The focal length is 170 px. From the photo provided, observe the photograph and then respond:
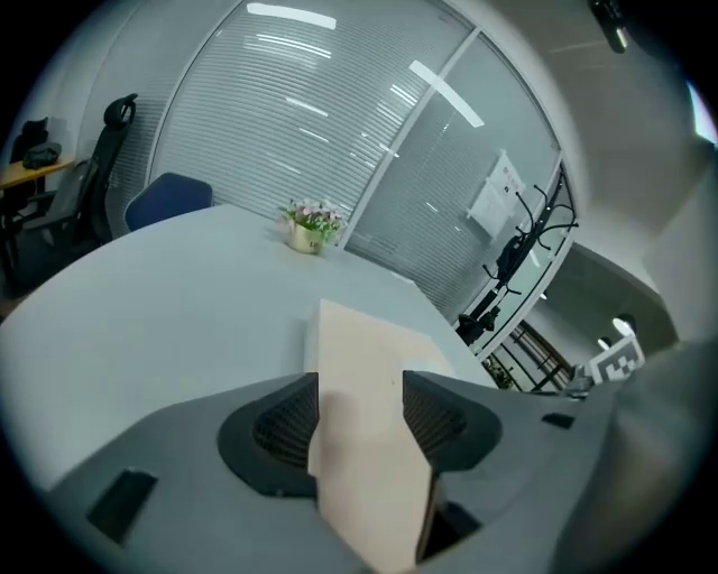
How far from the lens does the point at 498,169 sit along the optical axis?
26.34 inches

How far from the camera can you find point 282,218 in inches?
17.42

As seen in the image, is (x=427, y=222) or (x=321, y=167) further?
(x=427, y=222)

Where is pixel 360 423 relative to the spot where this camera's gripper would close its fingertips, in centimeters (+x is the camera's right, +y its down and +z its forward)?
(-0.8, 6.1, 0.9)

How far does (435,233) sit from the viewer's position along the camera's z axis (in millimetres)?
835

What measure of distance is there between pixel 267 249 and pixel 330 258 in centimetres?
22.7

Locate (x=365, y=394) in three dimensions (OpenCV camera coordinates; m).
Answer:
(0.004, 0.103, 0.147)

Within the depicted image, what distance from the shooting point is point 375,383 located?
0.163 metres

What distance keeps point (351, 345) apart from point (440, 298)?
41.12 inches

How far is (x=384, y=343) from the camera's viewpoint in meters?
0.229

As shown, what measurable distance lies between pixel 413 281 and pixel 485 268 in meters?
0.400

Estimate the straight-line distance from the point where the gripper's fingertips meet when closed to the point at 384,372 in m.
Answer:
0.087

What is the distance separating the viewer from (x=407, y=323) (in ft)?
1.495

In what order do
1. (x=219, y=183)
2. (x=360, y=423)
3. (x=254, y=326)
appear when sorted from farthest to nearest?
(x=219, y=183)
(x=254, y=326)
(x=360, y=423)

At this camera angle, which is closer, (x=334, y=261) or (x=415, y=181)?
(x=334, y=261)

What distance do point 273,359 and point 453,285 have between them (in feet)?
3.694

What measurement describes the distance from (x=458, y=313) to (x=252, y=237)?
1355mm

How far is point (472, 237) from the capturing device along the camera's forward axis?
874 mm

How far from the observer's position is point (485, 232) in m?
0.868

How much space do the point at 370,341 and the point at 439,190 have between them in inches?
32.64

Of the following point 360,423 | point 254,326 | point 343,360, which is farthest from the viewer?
point 254,326

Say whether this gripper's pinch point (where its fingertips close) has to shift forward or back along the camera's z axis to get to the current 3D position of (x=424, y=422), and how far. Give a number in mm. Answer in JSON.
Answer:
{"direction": "back", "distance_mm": 38}

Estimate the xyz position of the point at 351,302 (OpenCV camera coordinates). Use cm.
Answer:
(-2.3, 3.6, 40.9)

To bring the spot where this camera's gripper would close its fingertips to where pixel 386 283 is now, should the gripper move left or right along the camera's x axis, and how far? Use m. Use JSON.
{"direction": "right", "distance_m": 0.092}

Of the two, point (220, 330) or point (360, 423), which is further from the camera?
point (220, 330)

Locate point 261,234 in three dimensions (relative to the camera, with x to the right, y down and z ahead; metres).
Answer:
(-0.312, -0.165, 0.474)

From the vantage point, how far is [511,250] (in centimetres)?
70.9
